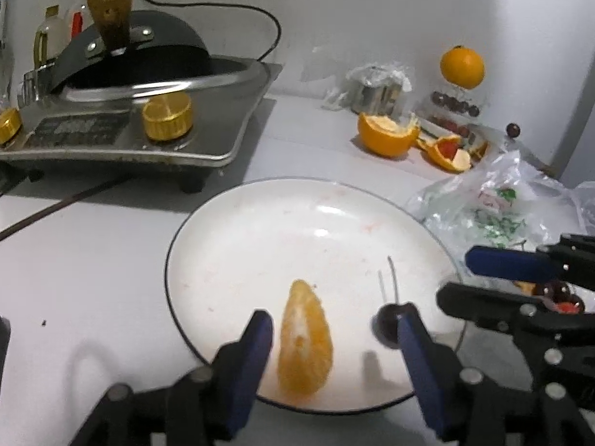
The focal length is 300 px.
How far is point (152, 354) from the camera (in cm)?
13.5
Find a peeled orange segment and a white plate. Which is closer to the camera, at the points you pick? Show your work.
Peeled orange segment: pixel (306, 343), depth ~ 12.7 cm
White plate: pixel (237, 256), depth ~ 19.4 cm
Depths: 12.7 < 19.4
Closer: peeled orange segment
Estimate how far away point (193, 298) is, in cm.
15.3
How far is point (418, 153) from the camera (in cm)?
47.0
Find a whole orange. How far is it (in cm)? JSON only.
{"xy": [462, 68], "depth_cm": 47.2}
